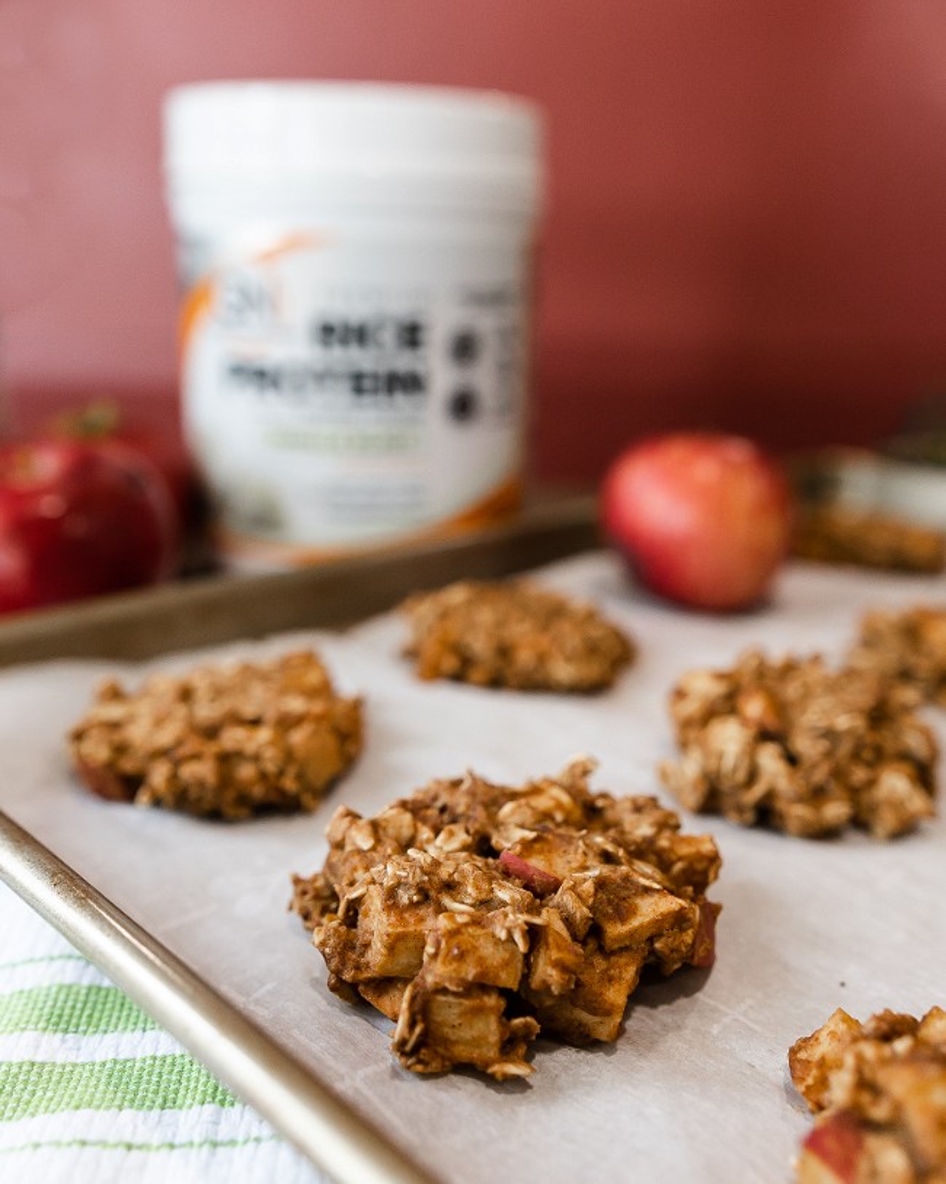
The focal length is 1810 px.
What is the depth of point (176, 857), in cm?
42.5
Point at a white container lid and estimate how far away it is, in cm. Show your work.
Location: (357, 141)
Edge pixels: (165, 130), (540, 153)
Size in the image = √((540 - 165)² + (153 - 130)²) = 376 px
Real size ≈ 11.4 cm
Distance = focal length · real size / size in the image = 1810 · 11.4 / 376 = 54.9 cm
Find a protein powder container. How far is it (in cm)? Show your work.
Location: (352, 309)
Edge pixels: (352, 86), (352, 545)
Size in the image = 545 - 86 = 459 px
Real size ≈ 14.3 cm
Distance = focal length · real size / size in the image = 1810 · 14.3 / 459 = 56.4 cm
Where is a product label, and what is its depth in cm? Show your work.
Location: (355, 389)
Edge pixels: (187, 415), (524, 360)
Size in the image = √((524 - 187)² + (415 - 360)²) = 341 px
Real size ≈ 10.8 cm
Distance = focal length · real size / size in the image = 1810 · 10.8 / 341 = 57.3 cm
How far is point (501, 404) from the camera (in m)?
0.59
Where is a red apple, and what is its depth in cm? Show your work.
Location: (699, 517)
Edge pixels: (611, 466), (779, 564)
Size in the image = √((779 - 611)² + (564 - 466)²) = 194 px
Real size ≈ 6.3 cm
Distance = focal length · real size / size in the image = 1810 · 6.3 / 194 = 58.8 cm
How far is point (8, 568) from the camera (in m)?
0.54
